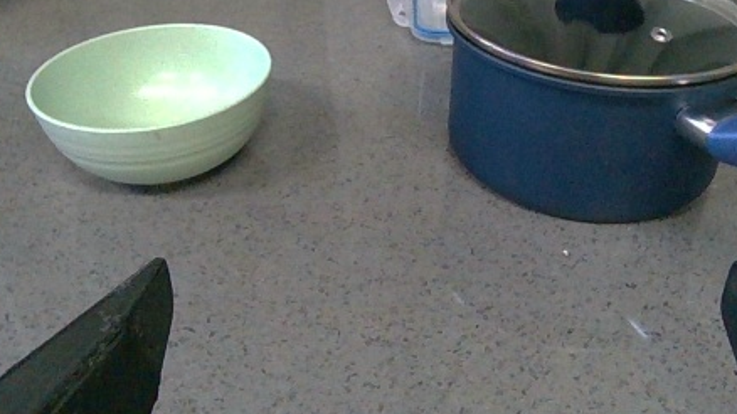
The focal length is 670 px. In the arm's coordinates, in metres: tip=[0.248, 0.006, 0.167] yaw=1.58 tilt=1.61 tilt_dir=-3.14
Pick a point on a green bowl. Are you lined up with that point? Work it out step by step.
Green bowl: pixel (155, 103)
Going straight down, the gripper lands: below the image
Offset right in the image ~ -0.157 m
Offset up in the image ~ 0.315 m
Image right, in the arm's axes = (cos(yaw), sin(yaw)) = (cos(1.58), sin(1.58)) = (-0.009, 1.000)
Image up, in the arm's axes = (-sin(yaw), cos(yaw)) = (-1.000, -0.009)
Move = offset right * image right + offset up * image up = -0.157 * (-0.009, 1.000) + 0.315 * (-1.000, -0.009) = (-0.314, -0.160) m
New position = tip + move = (0.248, 0.006) + (-0.314, -0.160) = (-0.066, -0.154) m
Distance to move = sqrt((-0.314)**2 + (-0.160)**2) = 0.352 m
Lined up (within 0.02 m)? 0.352 >= 0.02, so no
